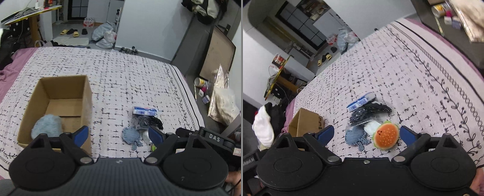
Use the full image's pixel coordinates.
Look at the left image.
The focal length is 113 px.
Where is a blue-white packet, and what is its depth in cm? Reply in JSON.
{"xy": [144, 111], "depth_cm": 33.6}
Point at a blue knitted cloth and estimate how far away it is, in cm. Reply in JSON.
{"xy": [131, 135], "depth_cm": 30.3}
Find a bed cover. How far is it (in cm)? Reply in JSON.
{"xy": [120, 75], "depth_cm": 47.9}
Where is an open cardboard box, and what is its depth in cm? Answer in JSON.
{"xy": [86, 96], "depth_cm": 25.3}
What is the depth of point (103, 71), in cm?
48.2
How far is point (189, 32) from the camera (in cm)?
108.8
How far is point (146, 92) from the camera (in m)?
0.453
